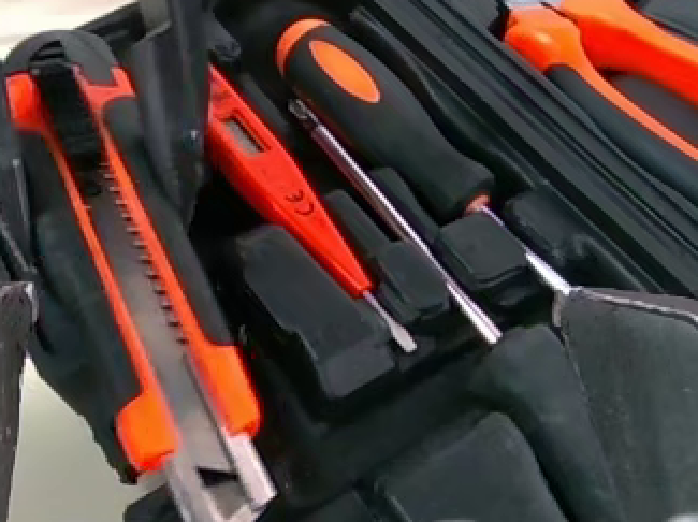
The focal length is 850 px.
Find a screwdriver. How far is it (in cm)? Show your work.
Pixel: (329, 69)
Edge pixels: (367, 158), (420, 102)
Size in pixels = √((420 - 367)² + (158 - 102)²) = 77 px
Physical size ≈ 2.2 cm
Distance from the camera = focal length · physical size / size in pixels = 850 · 2.2 / 77 = 24.3 cm
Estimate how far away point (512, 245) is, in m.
0.219
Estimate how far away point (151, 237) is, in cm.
20.7
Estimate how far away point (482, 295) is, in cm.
21.5
